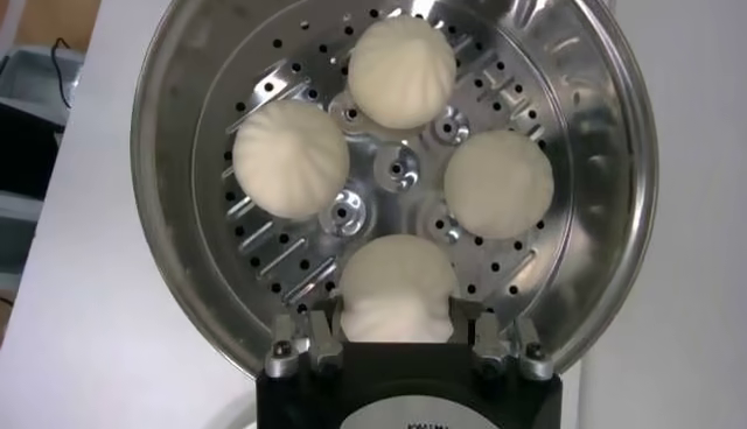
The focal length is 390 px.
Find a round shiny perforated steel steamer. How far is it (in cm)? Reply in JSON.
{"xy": [242, 54], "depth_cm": 27.0}
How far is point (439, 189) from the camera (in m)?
0.286
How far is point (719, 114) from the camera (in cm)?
50.5
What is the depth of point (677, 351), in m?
0.450
